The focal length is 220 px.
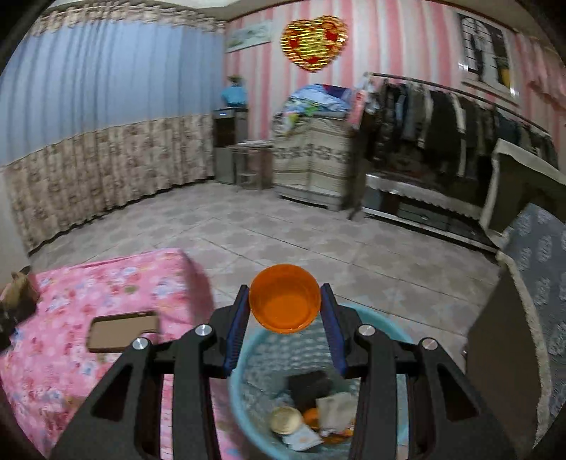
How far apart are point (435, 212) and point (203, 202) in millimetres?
2254

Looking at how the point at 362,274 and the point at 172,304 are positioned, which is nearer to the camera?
the point at 172,304

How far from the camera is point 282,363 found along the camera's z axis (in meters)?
0.331

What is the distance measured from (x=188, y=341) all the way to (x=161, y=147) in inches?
110.59

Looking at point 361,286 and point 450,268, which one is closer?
point 361,286

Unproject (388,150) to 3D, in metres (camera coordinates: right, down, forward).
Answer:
(0.818, -0.642, 1.476)

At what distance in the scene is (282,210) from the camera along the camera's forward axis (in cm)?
199.3

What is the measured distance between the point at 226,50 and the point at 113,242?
2.949 meters

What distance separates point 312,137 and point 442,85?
135.6cm

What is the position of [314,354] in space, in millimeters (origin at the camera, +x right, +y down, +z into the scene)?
(56, 224, 354)

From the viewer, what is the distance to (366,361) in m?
0.061

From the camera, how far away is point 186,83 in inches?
82.33

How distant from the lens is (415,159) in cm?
174.2

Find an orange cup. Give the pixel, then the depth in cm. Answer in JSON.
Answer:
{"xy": [285, 303], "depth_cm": 11.1}

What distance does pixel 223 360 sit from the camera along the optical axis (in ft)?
0.210

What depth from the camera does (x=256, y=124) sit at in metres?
2.587

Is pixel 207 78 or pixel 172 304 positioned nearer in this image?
pixel 172 304

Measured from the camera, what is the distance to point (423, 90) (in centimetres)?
121.0

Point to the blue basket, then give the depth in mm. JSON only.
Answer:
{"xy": [247, 357], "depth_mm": 236}
